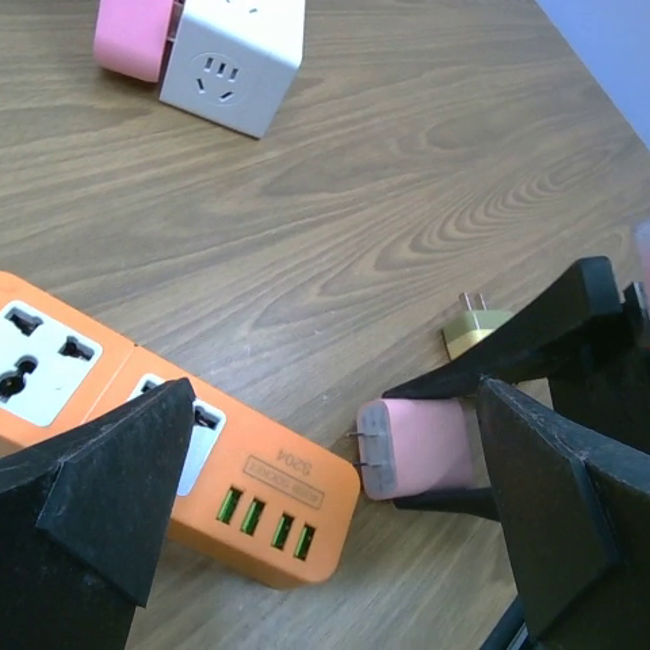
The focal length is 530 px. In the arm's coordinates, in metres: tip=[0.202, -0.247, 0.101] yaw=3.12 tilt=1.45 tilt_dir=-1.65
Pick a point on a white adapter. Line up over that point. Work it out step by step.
White adapter: at (236, 54)
Spot straight below the gripper: (262, 451)
Error right in the picture ≈ -0.040 m
Error up in the picture ≈ 0.186 m
Picture right, in the arm's axes = (cos(yaw), sin(yaw)) = (cos(3.12), sin(3.12)) = (-1.000, 0.022)
Picture up, in the arm's axes = (-sin(yaw), cos(yaw)) = (-0.022, -1.000)
Move = error right × picture right + error up × picture up = -0.040 × (-1.000, 0.022) + 0.186 × (-0.022, -1.000) = (0.036, -0.187) m
New position = tip + move = (0.202, -0.247) + (0.036, -0.187) = (0.238, -0.434) m
Length of the move = √(0.036² + (-0.187)²) = 0.190 m
Lined up already (within 0.02 m)? 0.190 ≥ 0.02, so no
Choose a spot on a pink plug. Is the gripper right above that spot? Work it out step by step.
Pink plug: at (413, 446)
Spot straight below the gripper: (262, 451)
Error right in the picture ≈ 0.064 m
Error up in the picture ≈ 0.011 m
Picture right, in the arm's axes = (cos(yaw), sin(yaw)) = (cos(3.12), sin(3.12)) = (-1.000, 0.022)
Picture up, in the arm's axes = (-sin(yaw), cos(yaw)) = (-0.022, -1.000)
Move = error right × picture right + error up × picture up = 0.064 × (-1.000, 0.022) + 0.011 × (-0.022, -1.000) = (-0.064, -0.010) m
New position = tip + move = (0.202, -0.247) + (-0.064, -0.010) = (0.138, -0.257) m
Length of the move = √((-0.064)² + (-0.010)²) = 0.065 m
Lined up (within 0.02 m)? 0.065 ≥ 0.02, so no
